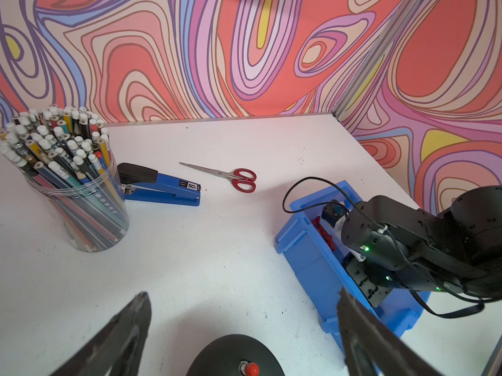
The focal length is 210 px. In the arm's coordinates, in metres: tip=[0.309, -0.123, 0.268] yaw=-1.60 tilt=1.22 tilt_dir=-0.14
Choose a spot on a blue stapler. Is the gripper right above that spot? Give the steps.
Blue stapler: pixel (147, 185)
Where the gripper would land: (185, 358)
Offset right in the image ≈ -0.109 m
Offset up in the image ≈ 0.221 m
Image right, in the arm's axes = (cos(yaw), sin(yaw)) = (cos(-1.60), sin(-1.60)) = (-0.029, -1.000)
Image up, in the arm's axes = (-sin(yaw), cos(yaw)) = (1.000, -0.029)
Move = offset right · image right + offset up · image up = -0.109 · (-0.029, -1.000) + 0.221 · (1.000, -0.029) = (0.224, 0.103) m
New position = tip + move = (0.309, -0.123) + (0.224, 0.103) = (0.533, -0.020) m
Distance to move = √(0.224² + 0.103²) = 0.247 m
Lined up (within 0.02 m)? 0.247 ≥ 0.02, so no
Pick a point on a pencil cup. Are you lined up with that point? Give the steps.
Pencil cup: pixel (88, 206)
Where the gripper would land: (185, 358)
Offset right in the image ≈ -0.147 m
Offset up in the image ≈ 0.124 m
Image right, in the arm's axes = (cos(yaw), sin(yaw)) = (cos(-1.60), sin(-1.60)) = (-0.029, -1.000)
Image up, in the arm's axes = (-sin(yaw), cos(yaw)) = (1.000, -0.029)
Move = offset right · image right + offset up · image up = -0.147 · (-0.029, -1.000) + 0.124 · (1.000, -0.029) = (0.128, 0.143) m
New position = tip + move = (0.309, -0.123) + (0.128, 0.143) = (0.437, 0.020) m
Distance to move = √(0.128² + 0.143²) = 0.192 m
Lined up (within 0.02 m)? 0.192 ≥ 0.02, so no
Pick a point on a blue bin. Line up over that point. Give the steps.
Blue bin: pixel (323, 277)
Where the gripper would land: (185, 358)
Offset right in the image ≈ 0.194 m
Offset up in the image ≈ 0.097 m
Image right, in the arm's axes = (cos(yaw), sin(yaw)) = (cos(-1.60), sin(-1.60)) = (-0.029, -1.000)
Image up, in the arm's axes = (-sin(yaw), cos(yaw)) = (1.000, -0.029)
Move = offset right · image right + offset up · image up = 0.194 · (-0.029, -1.000) + 0.097 · (1.000, -0.029) = (0.091, -0.197) m
New position = tip + move = (0.309, -0.123) + (0.091, -0.197) = (0.400, -0.320) m
Distance to move = √(0.091² + (-0.197)²) = 0.217 m
Lined up before the move (within 0.02 m)? 0.217 ≥ 0.02, so no
